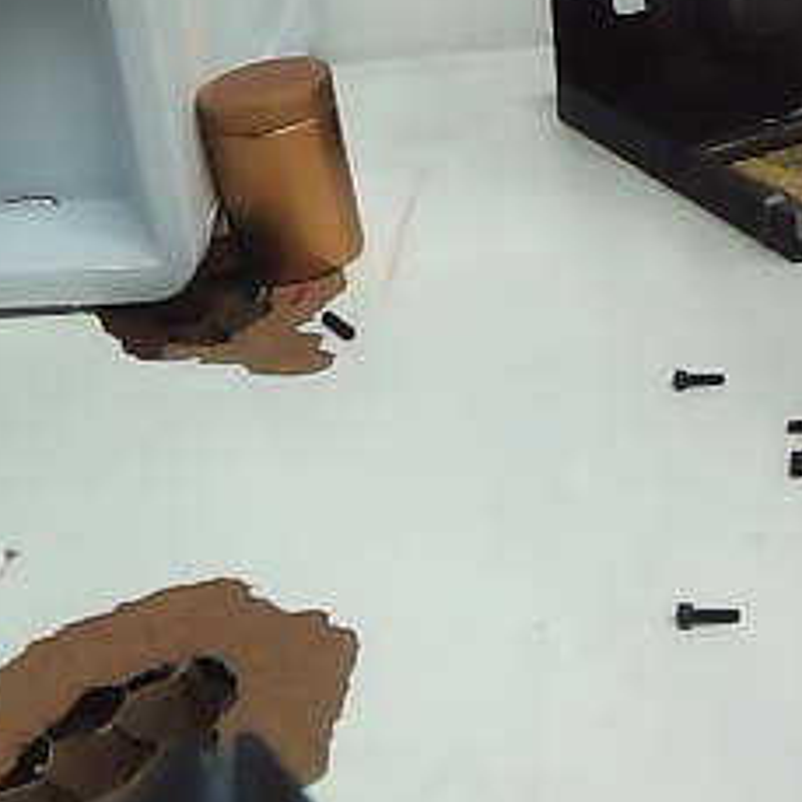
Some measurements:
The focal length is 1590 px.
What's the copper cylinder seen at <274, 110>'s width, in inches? About 1.7 in
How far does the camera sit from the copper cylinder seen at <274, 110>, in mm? About 531 mm
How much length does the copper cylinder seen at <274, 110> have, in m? About 0.075 m
